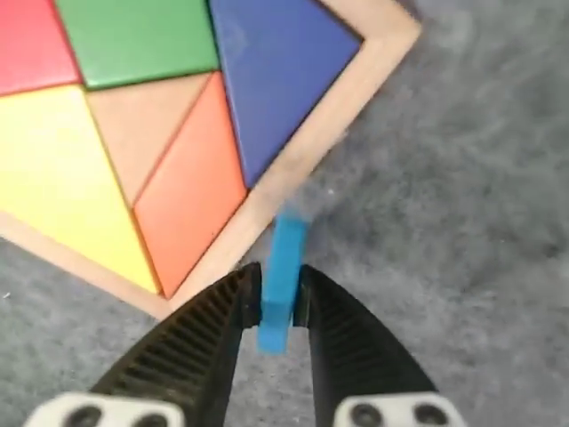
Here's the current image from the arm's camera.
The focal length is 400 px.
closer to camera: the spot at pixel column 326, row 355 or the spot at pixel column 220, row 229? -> The spot at pixel column 326, row 355.
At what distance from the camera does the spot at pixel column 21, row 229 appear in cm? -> Somewhere near 13.6 cm.
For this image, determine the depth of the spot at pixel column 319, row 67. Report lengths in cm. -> 11.1 cm, roughly.
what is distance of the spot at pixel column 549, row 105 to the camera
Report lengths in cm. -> Roughly 11.6 cm.
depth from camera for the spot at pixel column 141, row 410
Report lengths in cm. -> The spot at pixel column 141, row 410 sits about 7.2 cm away.
